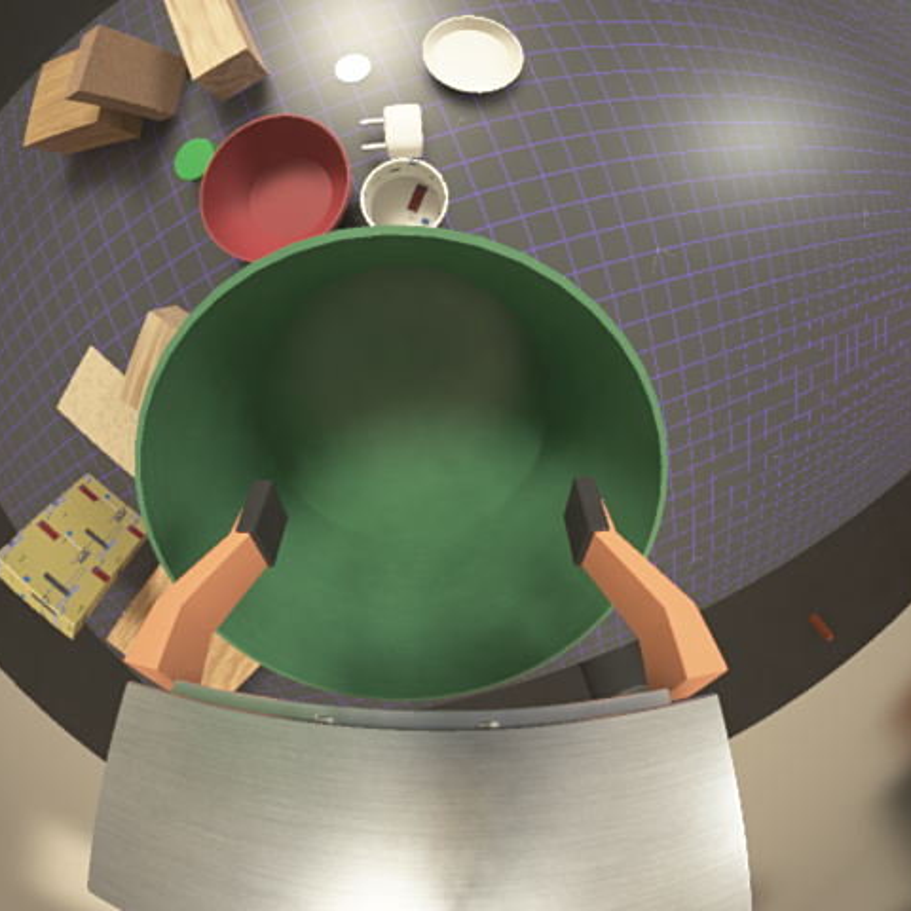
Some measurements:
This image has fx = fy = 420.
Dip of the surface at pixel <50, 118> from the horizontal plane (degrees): 0°
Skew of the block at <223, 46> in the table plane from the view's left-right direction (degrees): 68°
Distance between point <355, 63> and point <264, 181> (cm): 10.8 centimetres
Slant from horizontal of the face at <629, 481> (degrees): 89°
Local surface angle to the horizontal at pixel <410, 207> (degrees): 0°
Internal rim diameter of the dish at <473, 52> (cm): 6.6 centimetres
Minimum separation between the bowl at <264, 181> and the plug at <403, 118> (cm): 1.7 centimetres
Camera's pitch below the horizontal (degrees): 65°
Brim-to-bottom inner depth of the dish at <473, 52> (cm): 1.0 centimetres
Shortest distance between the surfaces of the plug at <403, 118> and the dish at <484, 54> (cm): 2.6 centimetres
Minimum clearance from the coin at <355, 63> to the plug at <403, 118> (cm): 3.7 centimetres
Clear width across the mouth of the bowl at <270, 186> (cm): 9.1 centimetres
